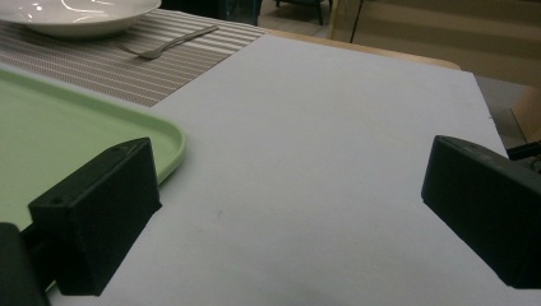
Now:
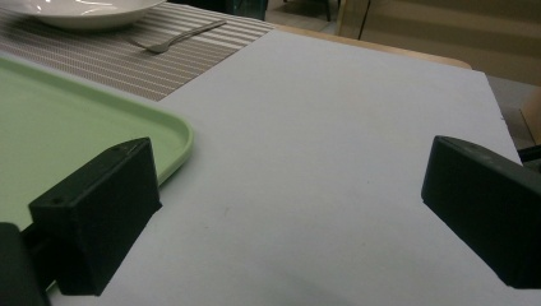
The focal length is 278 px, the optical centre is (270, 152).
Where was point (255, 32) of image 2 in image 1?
[247, 37]
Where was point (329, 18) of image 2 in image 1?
[321, 22]
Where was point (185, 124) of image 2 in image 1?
[178, 129]
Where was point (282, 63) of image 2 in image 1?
[274, 67]
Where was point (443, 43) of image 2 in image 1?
[433, 45]
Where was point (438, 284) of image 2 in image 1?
[430, 281]
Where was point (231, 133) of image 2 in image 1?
[224, 137]
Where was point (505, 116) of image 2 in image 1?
[494, 115]
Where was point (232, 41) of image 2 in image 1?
[224, 46]
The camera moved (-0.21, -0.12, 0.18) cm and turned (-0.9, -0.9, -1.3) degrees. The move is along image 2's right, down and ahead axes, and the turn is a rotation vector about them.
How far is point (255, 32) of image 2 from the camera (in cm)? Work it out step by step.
Match in image 1: (247, 37)
Lens distortion: small
With the camera's turn undone = (247, 37) rotated by (0.9, 0.9, 1.3) degrees = (254, 32)
Shift in x = 254 − 255 = -1 px, too small to triangulate
Estimated depth ≈ 41.7 cm
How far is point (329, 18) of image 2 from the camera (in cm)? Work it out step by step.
Match in image 1: (321, 22)
Lens distortion: small
With the camera's turn undone = (321, 22) rotated by (0.9, 0.9, 1.3) degrees = (329, 17)
Shift in y = 17 − 18 = -1 px, too small to triangulate
Estimated depth ≈ 317.0 cm
